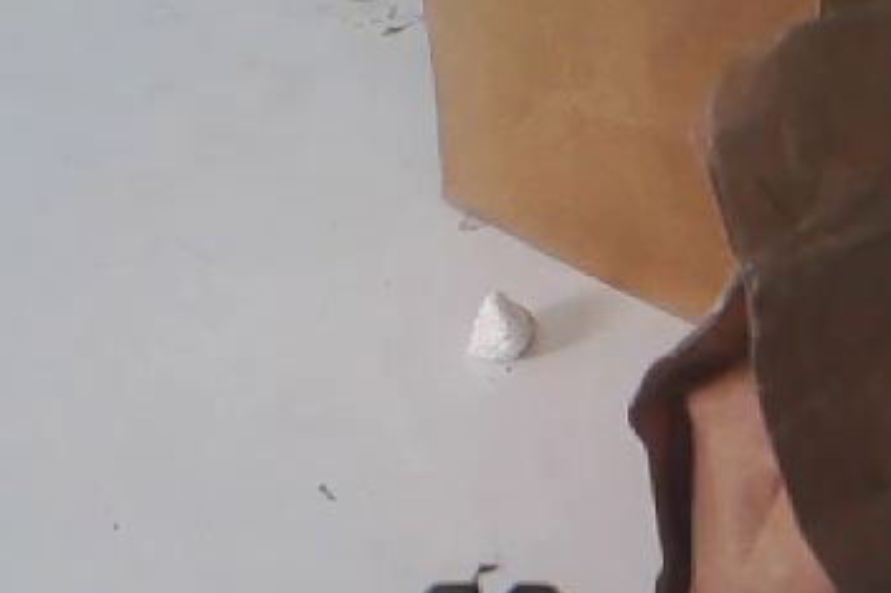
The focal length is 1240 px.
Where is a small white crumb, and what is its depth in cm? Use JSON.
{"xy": [504, 328], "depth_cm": 35.0}
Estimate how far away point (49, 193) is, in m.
0.462
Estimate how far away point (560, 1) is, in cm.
31.9
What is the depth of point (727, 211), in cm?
13.4
